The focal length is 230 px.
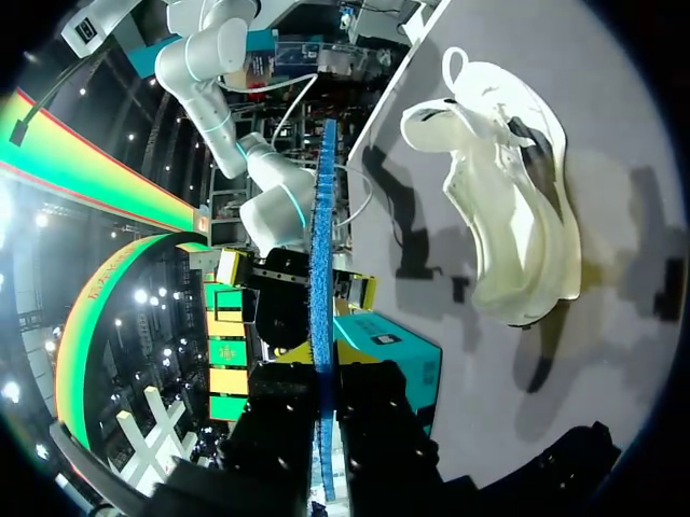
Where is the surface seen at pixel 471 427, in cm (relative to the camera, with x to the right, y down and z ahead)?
(21.6, 27.4, 24.4)

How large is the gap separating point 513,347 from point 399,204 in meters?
0.400

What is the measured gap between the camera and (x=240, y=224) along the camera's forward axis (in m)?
2.182

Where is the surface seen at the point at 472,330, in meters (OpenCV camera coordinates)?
(0.201, 0.108, 0.286)

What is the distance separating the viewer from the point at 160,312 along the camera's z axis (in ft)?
13.625

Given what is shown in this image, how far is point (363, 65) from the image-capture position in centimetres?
170.1

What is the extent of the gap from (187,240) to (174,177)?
168.5 centimetres

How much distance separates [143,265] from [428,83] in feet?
17.519

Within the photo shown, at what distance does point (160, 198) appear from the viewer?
12.421ft

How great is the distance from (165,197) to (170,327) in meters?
3.209

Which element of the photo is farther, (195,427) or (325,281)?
(195,427)

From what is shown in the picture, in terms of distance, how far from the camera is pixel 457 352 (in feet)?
1.038

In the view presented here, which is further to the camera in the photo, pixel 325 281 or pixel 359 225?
pixel 359 225

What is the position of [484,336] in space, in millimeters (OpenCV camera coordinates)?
(207, 111, 260)

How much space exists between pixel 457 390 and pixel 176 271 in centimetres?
633.2

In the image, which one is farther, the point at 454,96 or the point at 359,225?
the point at 359,225

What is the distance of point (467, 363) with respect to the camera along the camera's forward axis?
11.35 inches

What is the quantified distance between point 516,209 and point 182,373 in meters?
6.933

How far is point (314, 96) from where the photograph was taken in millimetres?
2312

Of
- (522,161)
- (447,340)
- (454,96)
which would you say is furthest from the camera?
(447,340)

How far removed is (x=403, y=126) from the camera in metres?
0.142

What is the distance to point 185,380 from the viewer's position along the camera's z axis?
4569 mm

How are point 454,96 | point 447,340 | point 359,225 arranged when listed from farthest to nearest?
1. point 359,225
2. point 447,340
3. point 454,96
